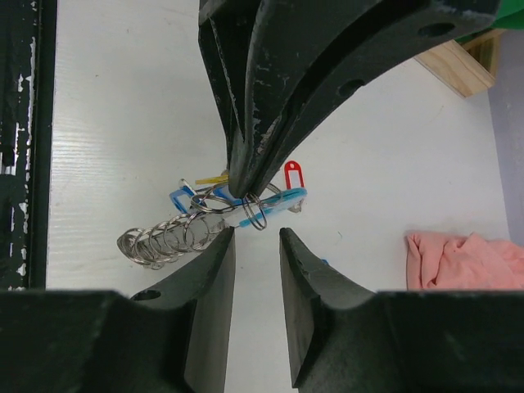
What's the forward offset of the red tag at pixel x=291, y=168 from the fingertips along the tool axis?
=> 18.0 cm
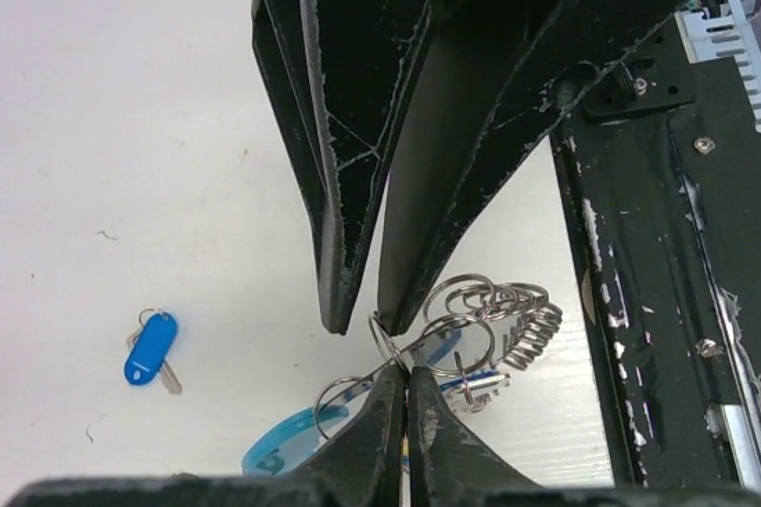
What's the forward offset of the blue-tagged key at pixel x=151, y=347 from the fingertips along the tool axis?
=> 11.5 cm
